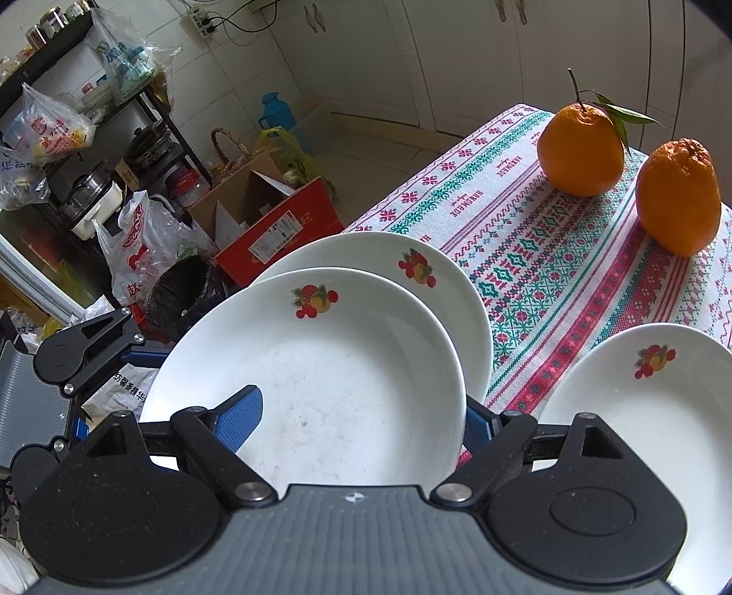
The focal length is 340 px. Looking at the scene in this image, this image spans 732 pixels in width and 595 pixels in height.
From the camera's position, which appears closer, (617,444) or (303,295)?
(617,444)

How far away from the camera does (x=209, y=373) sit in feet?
0.612

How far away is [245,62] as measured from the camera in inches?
49.68

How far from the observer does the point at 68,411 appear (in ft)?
0.479

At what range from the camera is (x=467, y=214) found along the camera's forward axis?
10.46 inches

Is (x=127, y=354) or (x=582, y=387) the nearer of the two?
(x=582, y=387)

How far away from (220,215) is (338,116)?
96.5cm

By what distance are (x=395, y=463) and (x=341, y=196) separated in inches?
49.68

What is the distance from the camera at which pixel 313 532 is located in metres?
0.047

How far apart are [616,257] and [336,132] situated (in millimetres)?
1640

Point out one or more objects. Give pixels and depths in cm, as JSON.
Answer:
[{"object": "plate", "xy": [320, 375], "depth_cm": 17.5}]

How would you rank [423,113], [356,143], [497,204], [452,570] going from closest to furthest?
[452,570], [497,204], [423,113], [356,143]

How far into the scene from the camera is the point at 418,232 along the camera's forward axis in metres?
0.270

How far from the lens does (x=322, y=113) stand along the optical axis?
57.94 inches

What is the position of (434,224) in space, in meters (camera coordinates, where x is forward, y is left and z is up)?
(0.270, -0.066, 0.074)

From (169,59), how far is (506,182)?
3.784 ft

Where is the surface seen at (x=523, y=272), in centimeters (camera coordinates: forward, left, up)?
(22.3, -12.1, 3.0)

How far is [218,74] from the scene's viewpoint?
122.6 cm
